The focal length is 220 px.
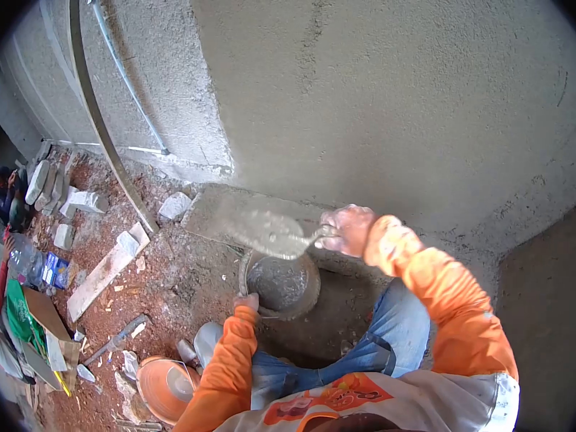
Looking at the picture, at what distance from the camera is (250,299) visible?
20.39 inches

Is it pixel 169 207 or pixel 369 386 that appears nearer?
pixel 369 386

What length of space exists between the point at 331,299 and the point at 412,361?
1.363 ft

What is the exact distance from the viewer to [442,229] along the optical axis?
2.458ft

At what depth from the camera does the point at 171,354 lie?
2.111 ft

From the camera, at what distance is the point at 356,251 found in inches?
12.29

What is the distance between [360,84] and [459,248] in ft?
2.733

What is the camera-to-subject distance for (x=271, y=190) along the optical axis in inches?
36.55

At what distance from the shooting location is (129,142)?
949mm

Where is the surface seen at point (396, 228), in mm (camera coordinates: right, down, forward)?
(155, 17, 291)

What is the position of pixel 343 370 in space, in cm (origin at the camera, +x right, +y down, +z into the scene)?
(12.3, 35.0, 39.9)

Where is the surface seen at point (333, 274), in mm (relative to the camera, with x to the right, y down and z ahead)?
(172, 225, 812)

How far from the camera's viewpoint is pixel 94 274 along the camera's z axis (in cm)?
79.7

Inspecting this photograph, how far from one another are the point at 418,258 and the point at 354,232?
0.103 m

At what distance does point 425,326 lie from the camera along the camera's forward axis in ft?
1.256

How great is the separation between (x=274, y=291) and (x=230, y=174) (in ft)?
1.736

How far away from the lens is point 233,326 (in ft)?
1.488

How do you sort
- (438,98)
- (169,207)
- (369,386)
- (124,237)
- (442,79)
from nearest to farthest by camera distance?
1. (369,386)
2. (442,79)
3. (438,98)
4. (124,237)
5. (169,207)

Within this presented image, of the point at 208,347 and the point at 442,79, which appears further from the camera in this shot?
the point at 208,347

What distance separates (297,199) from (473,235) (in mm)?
791

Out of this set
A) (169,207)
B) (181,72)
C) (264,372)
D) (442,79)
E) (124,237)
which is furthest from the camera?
(169,207)

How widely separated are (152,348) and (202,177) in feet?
2.706

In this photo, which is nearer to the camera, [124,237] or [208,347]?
[208,347]
